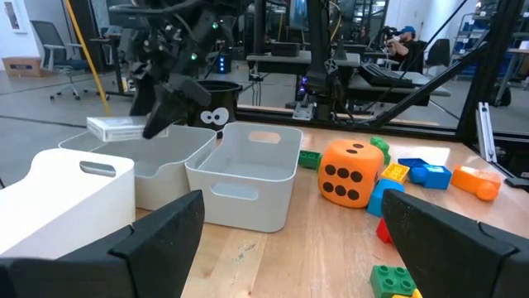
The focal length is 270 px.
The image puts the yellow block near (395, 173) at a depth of 0.44 m.
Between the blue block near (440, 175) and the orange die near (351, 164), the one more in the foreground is the orange die.
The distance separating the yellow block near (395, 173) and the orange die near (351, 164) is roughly 0.11 m.
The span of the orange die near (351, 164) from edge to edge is 0.08 m.
